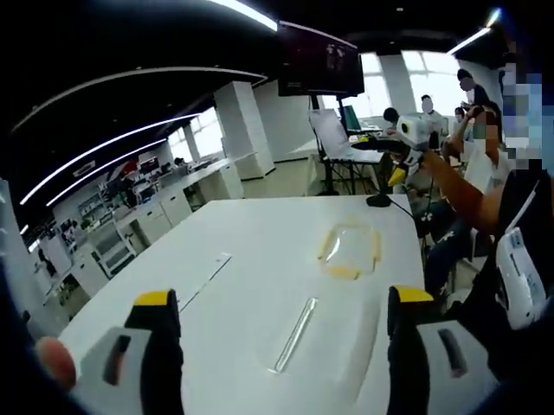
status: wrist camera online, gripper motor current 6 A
<question>Which of the two, the spot seen at <378, 201> or the spot seen at <297, 335>, is further from the camera?</question>
<answer>The spot seen at <378, 201>.</answer>
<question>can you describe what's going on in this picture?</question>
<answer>it's a wide-angle view of a big indoor workspace with a dark ceiling and bright strip lights. a white tabletop with a few thin, clear or pale items on it fills the middle, and gripper jaws show at the bottom. several people are over on the right, near some windows.</answer>
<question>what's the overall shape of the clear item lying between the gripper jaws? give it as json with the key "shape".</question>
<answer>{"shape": "long and thin, like a straight strip"}</answer>
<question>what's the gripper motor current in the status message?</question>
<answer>the gripper motor current is 6 A.</answer>
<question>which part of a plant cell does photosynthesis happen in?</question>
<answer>the chloroplasts</answer>
<question>Does the white table seen at <260, 233> fall at a range of less than 99 centimetres from the camera?</question>
<answer>Yes.</answer>
<question>Would pixel <360, 240> be farther from the viewpoint than the spot seen at <320, 59>?</question>
<answer>No.</answer>
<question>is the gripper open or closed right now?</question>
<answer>it's open, with a wide gap between the two jaws.</answer>
